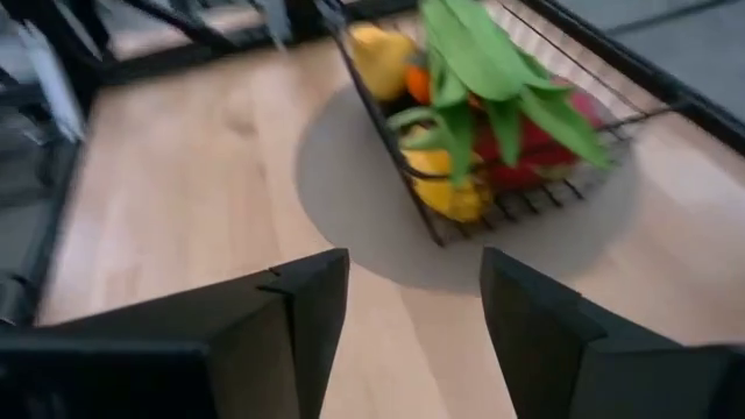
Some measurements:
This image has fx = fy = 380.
With x increasing to the right across the image, is the x-coordinate of the green leaf located at (550, 112) greater than that of the yellow fruit located at (384, 48)?
Options: yes | no
=> yes
Reading this image like a line of Arabic text, which would you reach first, the green leaf located at (550, 112) or the yellow fruit located at (384, 48)?
Options: the green leaf | the yellow fruit
=> the green leaf
A laser rangefinder at the camera fires one pulse that strikes both the green leaf located at (550, 112) and the yellow fruit located at (384, 48). Does the reflection off the green leaf located at (550, 112) come back later?
Options: no | yes
=> no
